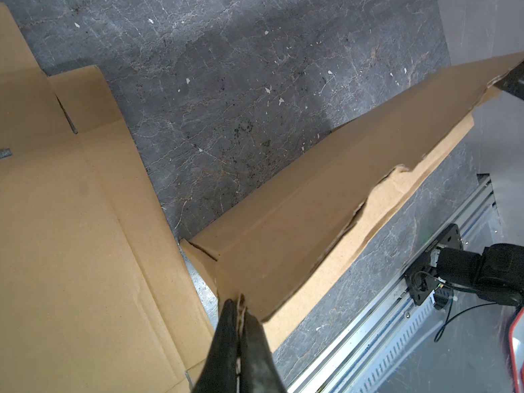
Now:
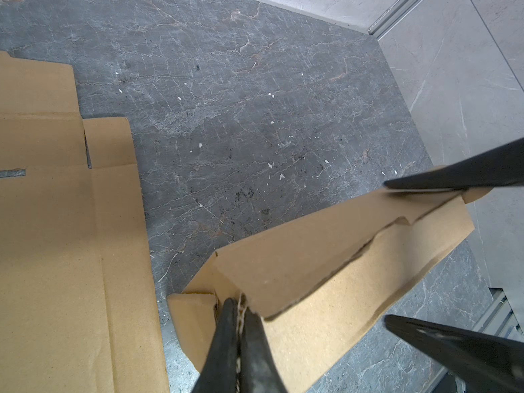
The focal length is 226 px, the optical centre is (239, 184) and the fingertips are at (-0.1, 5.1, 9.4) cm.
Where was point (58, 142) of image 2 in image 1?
[30, 109]
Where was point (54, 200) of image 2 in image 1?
[53, 174]
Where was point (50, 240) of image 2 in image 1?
[64, 213]
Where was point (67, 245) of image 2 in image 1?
[82, 214]
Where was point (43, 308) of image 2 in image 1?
[81, 268]
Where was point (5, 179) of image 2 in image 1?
out of view
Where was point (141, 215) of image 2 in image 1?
[143, 173]
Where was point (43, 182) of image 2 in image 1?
[33, 159]
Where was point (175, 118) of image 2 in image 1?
[152, 50]
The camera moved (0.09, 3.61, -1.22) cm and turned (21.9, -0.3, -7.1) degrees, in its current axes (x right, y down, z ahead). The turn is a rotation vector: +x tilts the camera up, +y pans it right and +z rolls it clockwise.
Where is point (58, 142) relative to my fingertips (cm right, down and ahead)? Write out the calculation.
Match in image 1: (30, 109)
Lens distortion: small
With the camera's turn undone = (30, 109) rotated by (-21.9, 0.3, 7.1) degrees = (51, 175)
Disparity in y = 175 - 142 = 33 px
Pixels from centre = 175 - 184 = -9 px
Depth = (focal length * move down - pixels from centre * move ahead) / disparity = (226 * 3.61 - (-9) * (-1.22)) / 33 = (815.86 - 10.98) / 33 = 804.88 / 33 = 24.4 cm
Right of the camera ≈ -19.7 cm
Down from the camera ≈ -4.2 cm
Offset = (right, down, depth) - fingertips = (-19.7, -4.2, 24.4) - (-0.1, 5.1, 9.4) = (-19.6, -9.3, 15.0) cm
Would closing now pinch that exact spot? no
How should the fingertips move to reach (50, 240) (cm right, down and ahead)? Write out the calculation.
Match in image 1: (64, 213)
Lens distortion: small
With the camera's turn undone = (64, 213) rotated by (-21.9, 0.3, 7.1) degrees = (38, 284)
Disparity in y = 284 - 240 = 44 px
Pixels from centre = 284 - 184 = 100 px
Depth = (focal length * move down - pixels from centre * move ahead) / disparity = (226 * 3.61 - 100 * (-1.22)) / 44 = (815.86 - (-122)) / 44 = 937.86 / 44 = 21.3 cm
Right of the camera ≈ -17.9 cm
Down from the camera ≈ 5.0 cm
Offset = (right, down, depth) - fingertips = (-17.9, 5.0, 21.3) - (-0.1, 5.1, 9.4) = (-17.8, -0.1, 11.9) cm
Would closing now pinch that exact spot? no
